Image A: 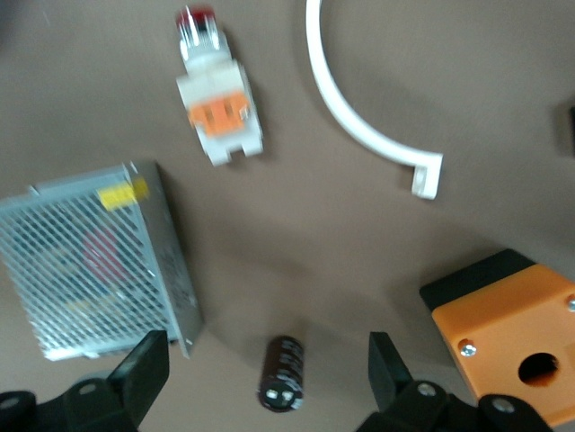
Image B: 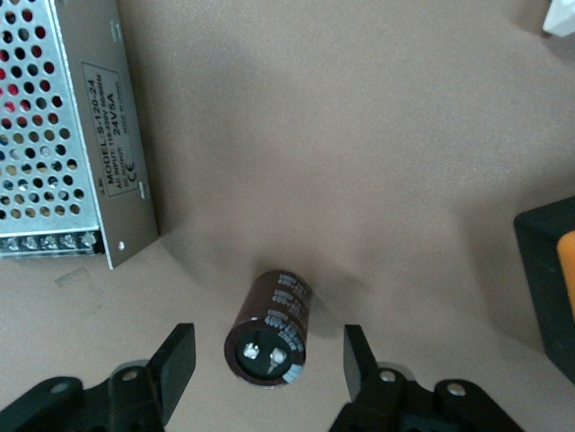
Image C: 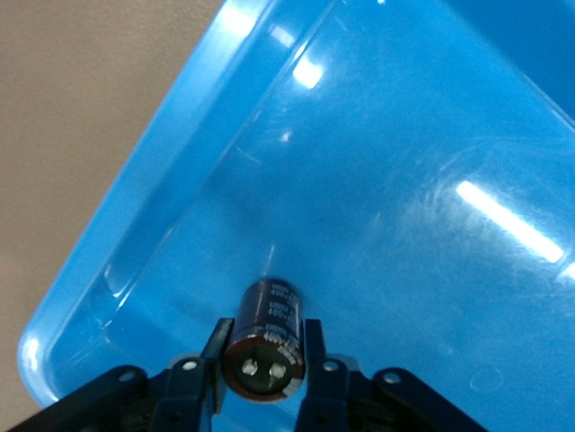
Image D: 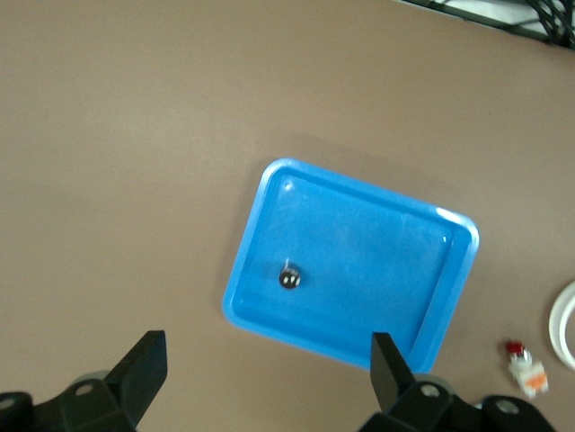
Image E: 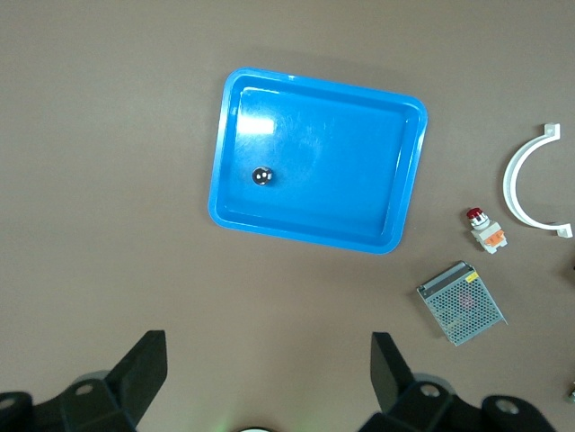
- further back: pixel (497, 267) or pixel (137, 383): pixel (497, 267)
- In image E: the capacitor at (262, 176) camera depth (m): 0.56
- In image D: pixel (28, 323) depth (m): 0.55
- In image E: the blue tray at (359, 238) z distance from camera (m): 0.61
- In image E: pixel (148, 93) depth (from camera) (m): 0.59
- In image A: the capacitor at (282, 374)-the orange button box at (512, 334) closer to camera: orange button box
